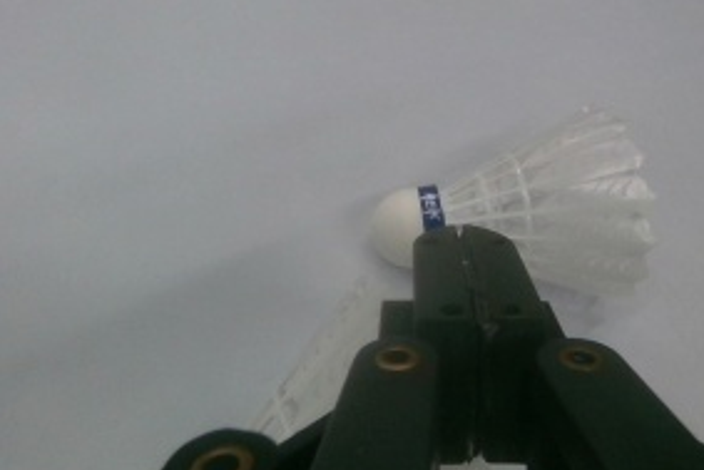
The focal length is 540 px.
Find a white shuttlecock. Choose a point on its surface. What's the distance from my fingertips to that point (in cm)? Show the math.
Where the fingertips would meet: at (454, 270), depth: about 11.2 cm
White shuttlecock: at (560, 195), depth: about 15.6 cm
Forward = object depth - fingertip depth = 15.6 - 11.2 = 4.4 cm
Right of the fingertips: about 3.5 cm
Down from the fingertips: about -1.9 cm
Straight-line distance = sqrt(forward^2 + right^2 + down^2) = sqrt(4.4^2 + 3.5^2 + (-1.9)^2) = 5.9 cm
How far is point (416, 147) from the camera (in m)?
0.214
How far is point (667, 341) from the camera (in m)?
0.186
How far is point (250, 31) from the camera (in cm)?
23.3
